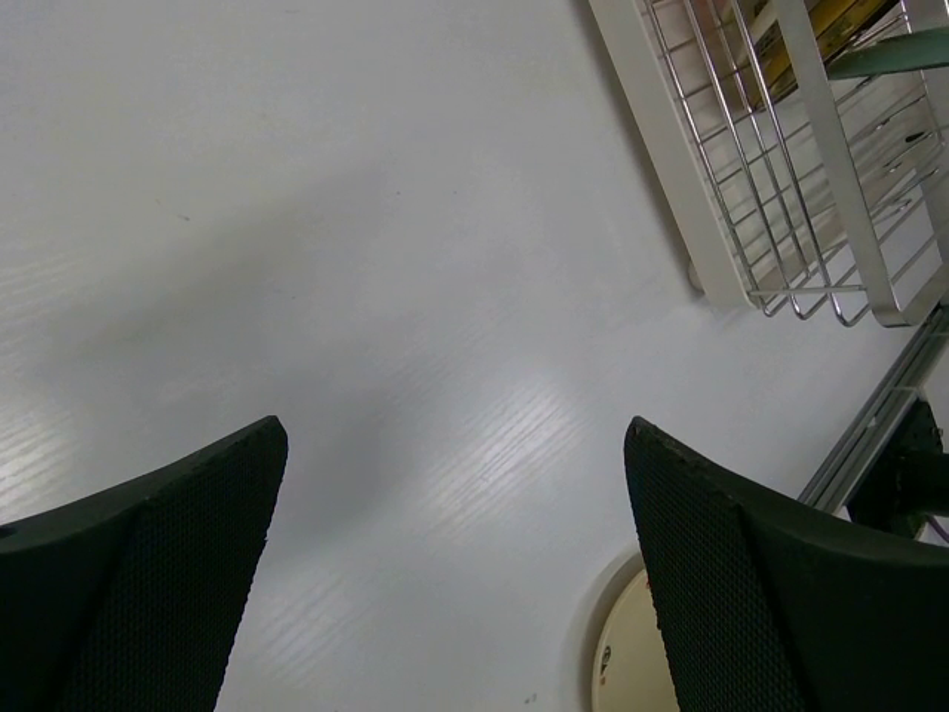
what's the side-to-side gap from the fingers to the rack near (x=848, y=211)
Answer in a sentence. The left/right displacement of the rack near (x=848, y=211) relative to the tool tip is 208 mm right.
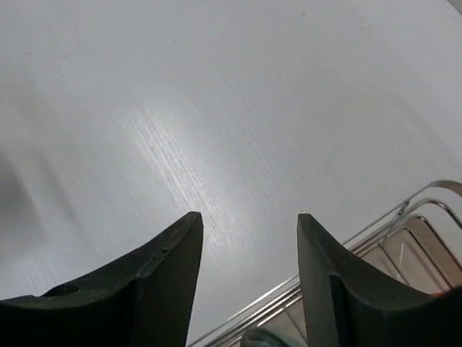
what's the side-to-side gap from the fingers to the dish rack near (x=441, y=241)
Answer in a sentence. The left/right displacement of the dish rack near (x=441, y=241) relative to the tool tip is 163 mm right.
